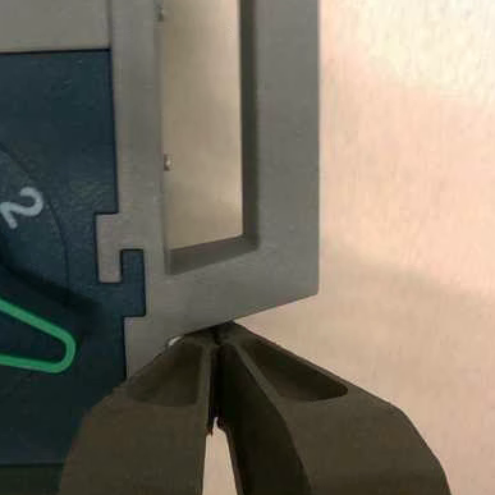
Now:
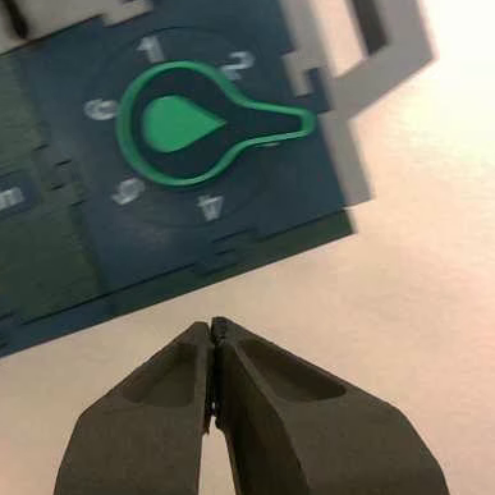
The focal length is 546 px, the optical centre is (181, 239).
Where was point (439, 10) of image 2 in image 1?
out of view
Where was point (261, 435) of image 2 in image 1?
on the gripper
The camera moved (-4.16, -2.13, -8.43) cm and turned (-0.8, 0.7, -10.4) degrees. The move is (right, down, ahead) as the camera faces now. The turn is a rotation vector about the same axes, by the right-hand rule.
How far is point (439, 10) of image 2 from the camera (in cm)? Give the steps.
Match in image 1: out of view, so can't triangulate
Depth by eye: about 23.1 cm
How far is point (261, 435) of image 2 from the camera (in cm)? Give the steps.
Match in image 1: it moves with the camera, so can't triangulate
Depth by eye: about 9.4 cm
